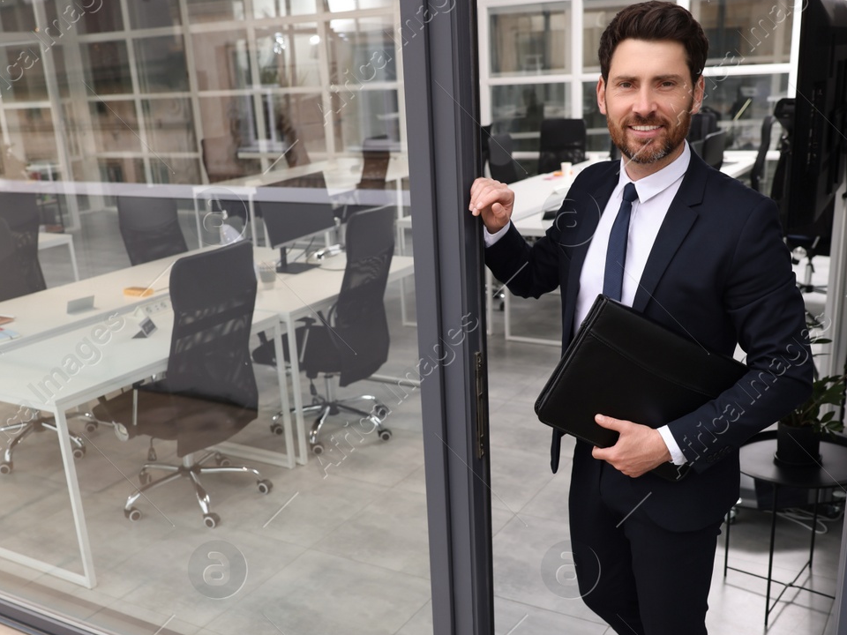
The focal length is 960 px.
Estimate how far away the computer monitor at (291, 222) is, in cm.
216.6
